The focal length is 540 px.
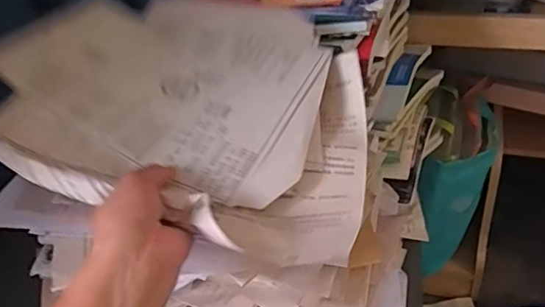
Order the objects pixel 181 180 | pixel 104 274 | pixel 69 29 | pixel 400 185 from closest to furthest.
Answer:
pixel 104 274, pixel 181 180, pixel 69 29, pixel 400 185

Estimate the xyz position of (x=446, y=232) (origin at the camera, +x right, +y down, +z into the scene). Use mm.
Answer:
(322, 145, 975)

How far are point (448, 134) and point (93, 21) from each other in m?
0.572

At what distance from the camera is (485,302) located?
1.081 m

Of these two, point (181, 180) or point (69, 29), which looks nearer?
point (181, 180)

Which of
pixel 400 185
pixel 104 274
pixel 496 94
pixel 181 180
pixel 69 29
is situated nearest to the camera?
pixel 104 274

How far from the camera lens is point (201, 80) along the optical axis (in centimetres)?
51.9

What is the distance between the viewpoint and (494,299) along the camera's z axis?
109.6cm

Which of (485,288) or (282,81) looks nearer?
(282,81)

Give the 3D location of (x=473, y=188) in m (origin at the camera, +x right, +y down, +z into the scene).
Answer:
(0.353, 0.062, 0.928)

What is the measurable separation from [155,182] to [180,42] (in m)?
0.193

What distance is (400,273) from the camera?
1.933 ft

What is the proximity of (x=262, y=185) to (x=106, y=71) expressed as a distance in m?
0.195

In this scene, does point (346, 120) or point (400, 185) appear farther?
point (400, 185)

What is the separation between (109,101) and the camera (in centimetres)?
50.3

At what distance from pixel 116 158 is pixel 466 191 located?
2.141 ft

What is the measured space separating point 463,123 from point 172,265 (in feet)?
2.377

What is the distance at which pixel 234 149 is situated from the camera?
46.0 cm

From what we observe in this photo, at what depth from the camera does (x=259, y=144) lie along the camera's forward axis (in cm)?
45.8

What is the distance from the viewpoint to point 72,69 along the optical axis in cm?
50.6

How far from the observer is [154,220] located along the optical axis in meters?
0.383

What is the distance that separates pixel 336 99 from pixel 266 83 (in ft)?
0.217

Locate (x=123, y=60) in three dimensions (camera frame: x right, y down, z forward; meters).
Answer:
(-0.139, -0.088, 0.530)
